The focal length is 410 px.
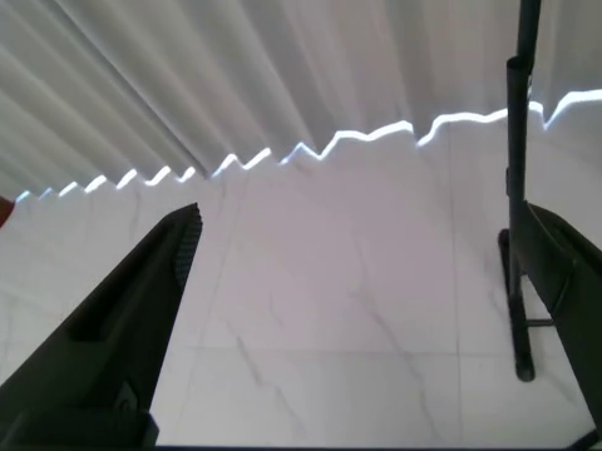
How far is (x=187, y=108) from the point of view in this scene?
1515 millimetres

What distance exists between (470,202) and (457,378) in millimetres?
538

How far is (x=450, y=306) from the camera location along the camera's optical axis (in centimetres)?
109.8

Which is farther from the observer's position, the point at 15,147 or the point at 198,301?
the point at 15,147

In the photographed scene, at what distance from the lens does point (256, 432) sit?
112.8 centimetres

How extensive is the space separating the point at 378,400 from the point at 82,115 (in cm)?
152.2

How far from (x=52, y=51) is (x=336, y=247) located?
3.796ft

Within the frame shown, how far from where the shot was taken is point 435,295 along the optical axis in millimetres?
1131

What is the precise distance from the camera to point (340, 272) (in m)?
1.29

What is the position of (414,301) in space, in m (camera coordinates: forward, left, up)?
(1.145, -0.327, -0.218)

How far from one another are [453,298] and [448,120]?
665 millimetres

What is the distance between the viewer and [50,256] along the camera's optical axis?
1891mm

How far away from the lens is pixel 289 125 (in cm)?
153.0

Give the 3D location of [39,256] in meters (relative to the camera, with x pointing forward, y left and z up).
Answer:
(1.923, 1.197, -0.142)

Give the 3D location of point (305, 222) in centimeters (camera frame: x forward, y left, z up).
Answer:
(144.8, -2.0, 1.0)

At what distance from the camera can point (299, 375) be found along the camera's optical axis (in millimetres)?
1165

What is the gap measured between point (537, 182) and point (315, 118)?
769mm

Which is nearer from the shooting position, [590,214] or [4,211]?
[590,214]

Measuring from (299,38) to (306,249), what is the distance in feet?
2.21

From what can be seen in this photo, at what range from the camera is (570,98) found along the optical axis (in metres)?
1.26

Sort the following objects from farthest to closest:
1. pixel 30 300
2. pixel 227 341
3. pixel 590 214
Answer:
1. pixel 30 300
2. pixel 227 341
3. pixel 590 214

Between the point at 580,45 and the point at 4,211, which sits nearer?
the point at 580,45

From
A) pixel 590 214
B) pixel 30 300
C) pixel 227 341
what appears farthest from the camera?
pixel 30 300
